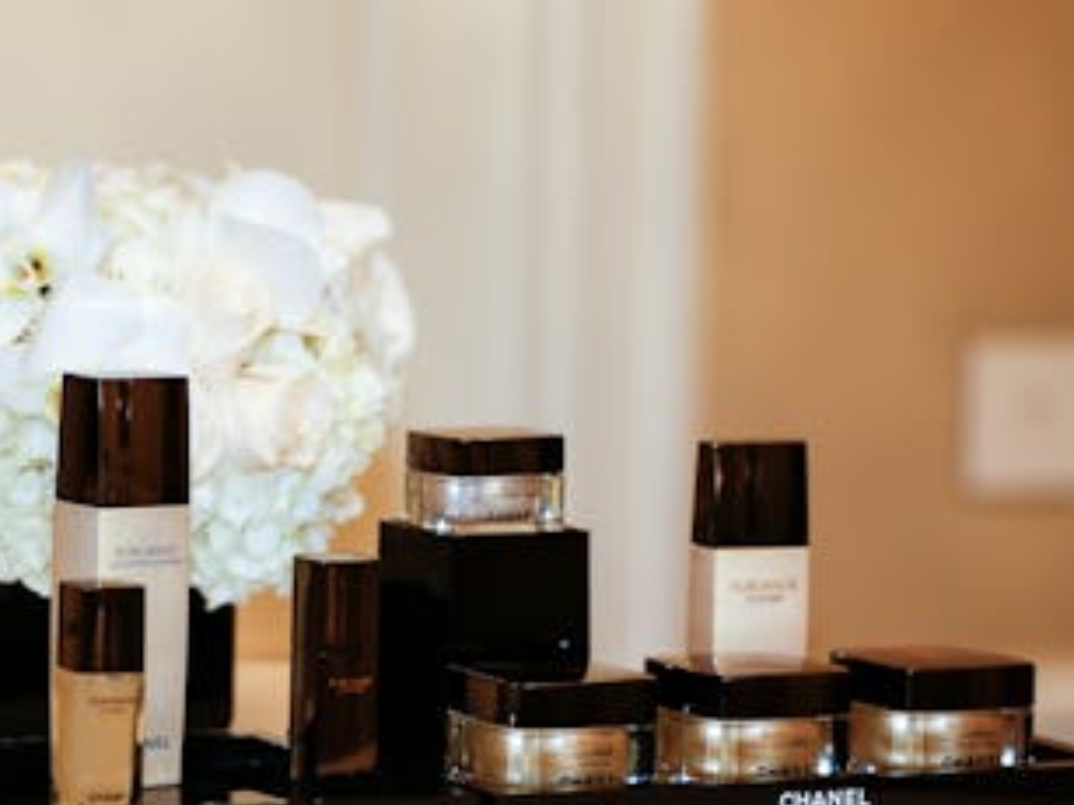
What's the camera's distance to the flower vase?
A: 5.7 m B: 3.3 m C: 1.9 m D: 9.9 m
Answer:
C: 1.9 m
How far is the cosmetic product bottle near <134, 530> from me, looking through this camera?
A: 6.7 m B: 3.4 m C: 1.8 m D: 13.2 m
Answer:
C: 1.8 m
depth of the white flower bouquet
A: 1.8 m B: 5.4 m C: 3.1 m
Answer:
A: 1.8 m
